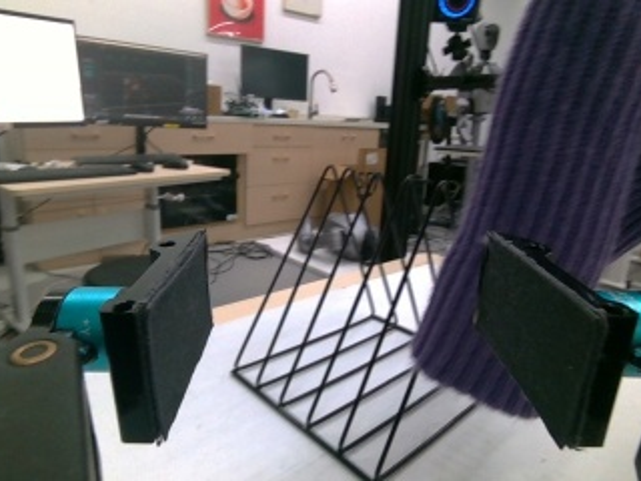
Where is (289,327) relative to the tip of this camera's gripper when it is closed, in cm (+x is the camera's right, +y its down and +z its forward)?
(-3.9, 8.7, 35.4)

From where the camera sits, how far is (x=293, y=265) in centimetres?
265.8

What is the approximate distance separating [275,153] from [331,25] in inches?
56.56

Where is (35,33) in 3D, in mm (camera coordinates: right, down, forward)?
(-971, -705, 1426)

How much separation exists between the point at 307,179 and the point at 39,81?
214.1 centimetres

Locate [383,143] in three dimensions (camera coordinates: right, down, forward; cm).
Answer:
(55.8, -86.6, 390.1)

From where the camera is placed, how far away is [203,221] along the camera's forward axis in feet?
9.643

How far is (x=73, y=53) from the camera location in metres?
1.532

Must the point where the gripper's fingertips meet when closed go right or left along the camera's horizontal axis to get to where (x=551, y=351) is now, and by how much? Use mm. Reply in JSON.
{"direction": "right", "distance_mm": 35}

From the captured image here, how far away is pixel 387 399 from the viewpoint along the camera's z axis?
35.5cm

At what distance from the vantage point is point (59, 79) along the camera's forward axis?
1511 mm

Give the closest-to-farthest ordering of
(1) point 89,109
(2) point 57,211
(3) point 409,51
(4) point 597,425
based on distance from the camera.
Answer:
(4) point 597,425 < (3) point 409,51 < (1) point 89,109 < (2) point 57,211

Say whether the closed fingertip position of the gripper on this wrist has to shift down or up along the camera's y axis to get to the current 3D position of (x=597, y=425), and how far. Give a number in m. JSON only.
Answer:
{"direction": "down", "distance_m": 0.022}

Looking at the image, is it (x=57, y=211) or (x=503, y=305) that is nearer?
(x=503, y=305)

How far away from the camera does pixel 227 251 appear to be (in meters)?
2.878

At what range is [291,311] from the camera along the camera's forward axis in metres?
0.504

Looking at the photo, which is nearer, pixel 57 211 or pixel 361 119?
pixel 57 211

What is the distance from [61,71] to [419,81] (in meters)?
1.267

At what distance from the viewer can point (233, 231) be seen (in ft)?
10.127

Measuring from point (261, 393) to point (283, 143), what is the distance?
297.5 cm

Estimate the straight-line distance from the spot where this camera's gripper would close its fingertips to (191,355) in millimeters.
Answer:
44

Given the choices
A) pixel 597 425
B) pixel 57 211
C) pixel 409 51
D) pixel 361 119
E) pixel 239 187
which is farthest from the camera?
pixel 361 119

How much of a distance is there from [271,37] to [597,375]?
3821 mm

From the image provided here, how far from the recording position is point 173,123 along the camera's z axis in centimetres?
190.9

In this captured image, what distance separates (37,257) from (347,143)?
2537 millimetres

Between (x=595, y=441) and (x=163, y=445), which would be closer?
(x=595, y=441)

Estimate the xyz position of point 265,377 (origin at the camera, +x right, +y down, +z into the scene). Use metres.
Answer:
(-0.048, 0.119, 0.375)
